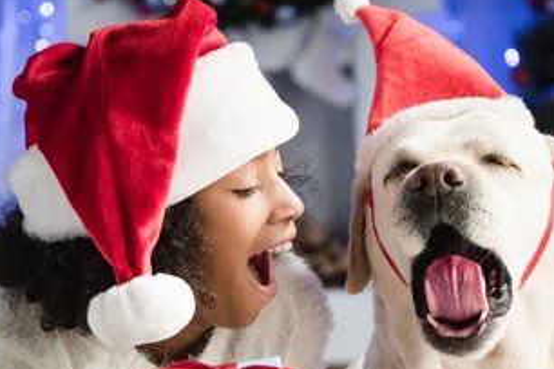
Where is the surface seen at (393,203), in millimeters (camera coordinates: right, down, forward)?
(158, 26, 1366)

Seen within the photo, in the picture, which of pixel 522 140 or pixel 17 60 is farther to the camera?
pixel 17 60

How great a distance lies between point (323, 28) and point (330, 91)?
33 cm

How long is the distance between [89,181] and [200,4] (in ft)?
1.04

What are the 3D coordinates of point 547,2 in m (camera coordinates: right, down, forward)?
(1.29, -0.87, 4.86)

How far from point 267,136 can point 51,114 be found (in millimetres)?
307

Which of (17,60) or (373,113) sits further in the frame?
(17,60)

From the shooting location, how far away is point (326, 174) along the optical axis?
207 inches

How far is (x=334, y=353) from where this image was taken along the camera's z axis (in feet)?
16.0

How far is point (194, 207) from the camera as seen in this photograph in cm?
142

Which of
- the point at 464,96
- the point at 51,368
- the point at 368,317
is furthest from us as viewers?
the point at 368,317

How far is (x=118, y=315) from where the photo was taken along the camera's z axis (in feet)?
3.85

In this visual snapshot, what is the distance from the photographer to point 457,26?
517cm

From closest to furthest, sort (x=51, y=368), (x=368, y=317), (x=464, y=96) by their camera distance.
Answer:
(x=51, y=368)
(x=464, y=96)
(x=368, y=317)

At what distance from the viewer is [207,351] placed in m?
1.49

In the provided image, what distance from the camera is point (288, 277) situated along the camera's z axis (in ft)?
5.37

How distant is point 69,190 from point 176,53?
22cm

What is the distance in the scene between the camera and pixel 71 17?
5.32 metres

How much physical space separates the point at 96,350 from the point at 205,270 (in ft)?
0.61

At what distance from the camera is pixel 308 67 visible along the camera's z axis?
5161 mm

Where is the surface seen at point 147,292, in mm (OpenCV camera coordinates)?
(-151, 125, 1173)

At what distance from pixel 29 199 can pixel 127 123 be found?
0.22m
